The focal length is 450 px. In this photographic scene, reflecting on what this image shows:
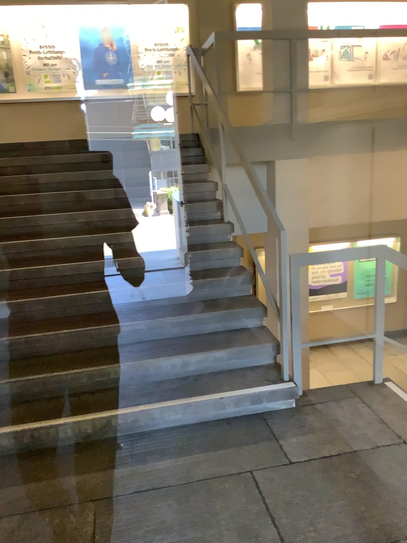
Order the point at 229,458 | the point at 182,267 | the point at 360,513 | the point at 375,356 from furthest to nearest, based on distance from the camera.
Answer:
1. the point at 182,267
2. the point at 375,356
3. the point at 229,458
4. the point at 360,513

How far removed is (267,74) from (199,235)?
2.02 m

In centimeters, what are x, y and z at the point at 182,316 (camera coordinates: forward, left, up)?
(322, 15, -36)

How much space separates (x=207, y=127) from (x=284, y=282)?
2248 millimetres

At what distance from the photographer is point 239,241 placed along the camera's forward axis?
3.62 meters

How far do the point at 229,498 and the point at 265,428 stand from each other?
588mm

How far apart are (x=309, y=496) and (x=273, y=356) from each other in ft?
3.49

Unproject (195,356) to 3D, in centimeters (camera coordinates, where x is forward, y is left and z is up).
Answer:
(298, 5, -60)

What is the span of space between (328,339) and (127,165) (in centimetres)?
284

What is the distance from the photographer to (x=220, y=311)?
10.7 ft

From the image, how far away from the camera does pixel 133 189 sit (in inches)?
175

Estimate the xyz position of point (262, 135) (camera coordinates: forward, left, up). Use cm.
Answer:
(473, -64, 137)

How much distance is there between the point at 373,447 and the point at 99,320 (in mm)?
1736

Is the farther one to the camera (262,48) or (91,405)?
(262,48)

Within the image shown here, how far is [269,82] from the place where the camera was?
468 cm

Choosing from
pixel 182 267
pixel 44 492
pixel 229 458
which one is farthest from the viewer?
pixel 182 267

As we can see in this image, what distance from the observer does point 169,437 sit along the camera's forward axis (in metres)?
2.57

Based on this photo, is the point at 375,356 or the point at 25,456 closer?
the point at 25,456

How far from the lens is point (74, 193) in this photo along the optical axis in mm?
1139

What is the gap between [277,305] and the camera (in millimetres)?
2953

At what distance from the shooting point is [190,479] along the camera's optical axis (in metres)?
2.23

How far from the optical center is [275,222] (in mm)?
2705

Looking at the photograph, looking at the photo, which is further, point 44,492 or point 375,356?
point 375,356
